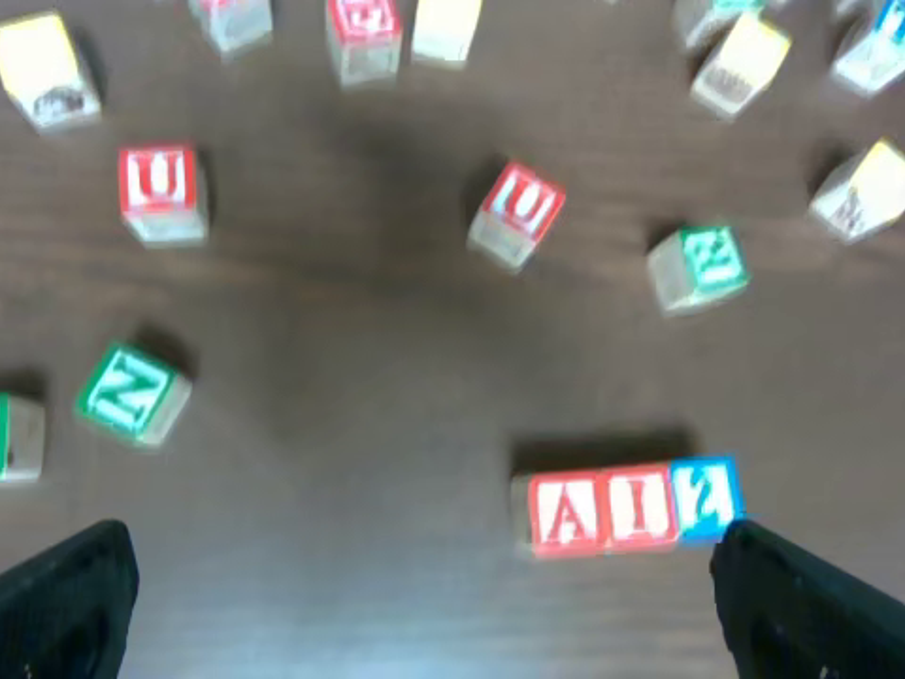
1. Give the horizontal offset in the image from the fingertips to the red-edged block at pixel (349, 44). [inches] Use a full sentence.
Taken left-right from the claw, the red-edged block at pixel (349, 44) is located 1.3in left.
2. If the end effector travels 23in straight along where it's pointed, does it stop short of the red-edged block at pixel (349, 44)?
no
3. You're looking through the wrist camera. How would you move to aim straight at the cube at pixel (40, 63)? [inches] Use a full sentence.
For the TCP to aim directly at the cube at pixel (40, 63), the required in-plane correction is 6.4in left and 2.5in up.
